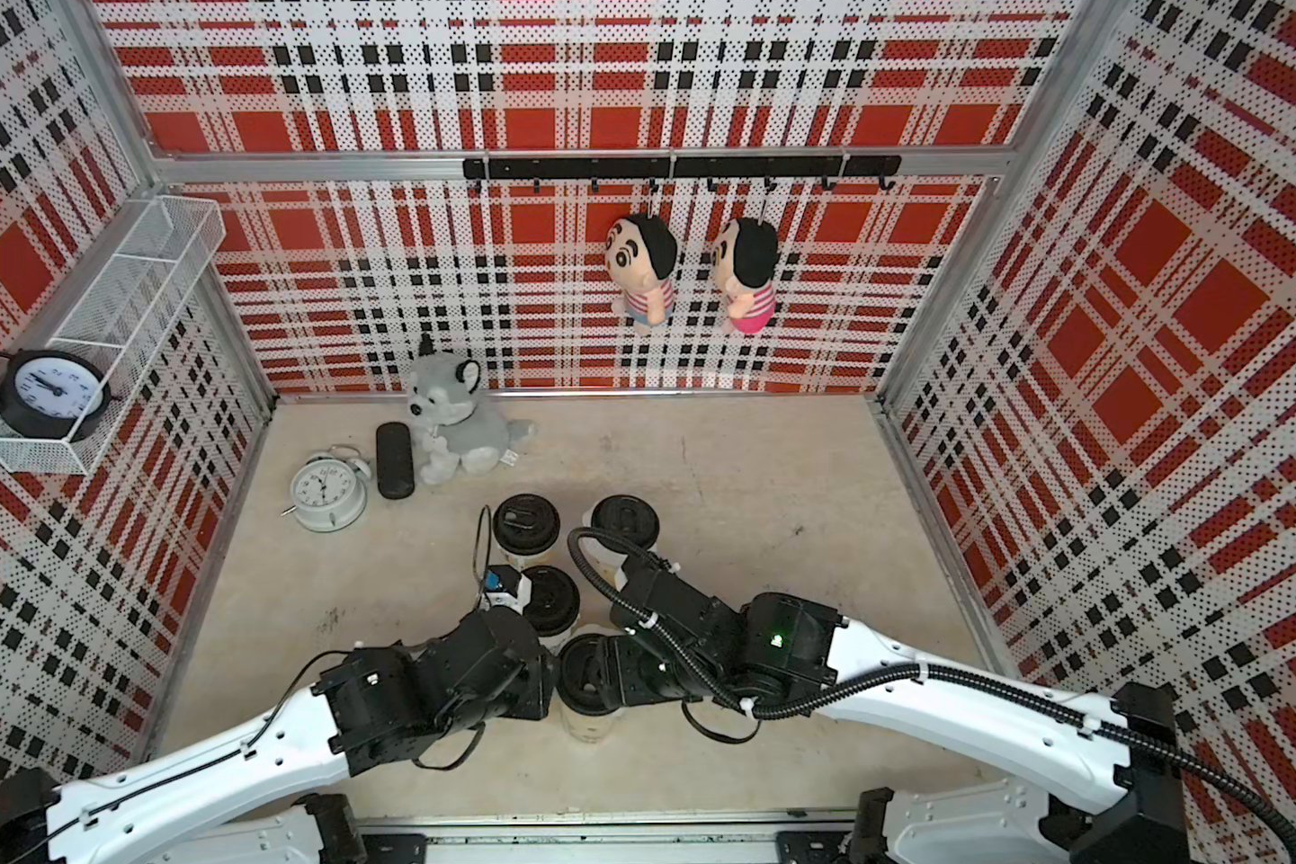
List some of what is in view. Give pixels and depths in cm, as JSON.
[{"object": "hanging doll blue shorts", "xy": [639, 247], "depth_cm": 93.0}, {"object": "white wire basket shelf", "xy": [81, 380], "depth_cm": 67.4}, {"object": "black hook rail", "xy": [827, 169], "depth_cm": 90.3}, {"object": "grey husky plush toy", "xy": [458, 431], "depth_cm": 104.6}, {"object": "hanging doll pink dress", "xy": [747, 250], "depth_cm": 97.5}, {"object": "black glasses case", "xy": [394, 441], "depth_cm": 115.1}]
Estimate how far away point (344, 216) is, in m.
0.995
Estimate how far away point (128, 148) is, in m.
0.871
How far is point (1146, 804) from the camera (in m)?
0.388
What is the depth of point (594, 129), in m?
0.896
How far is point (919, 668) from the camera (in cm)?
45.1
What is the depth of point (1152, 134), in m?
0.730
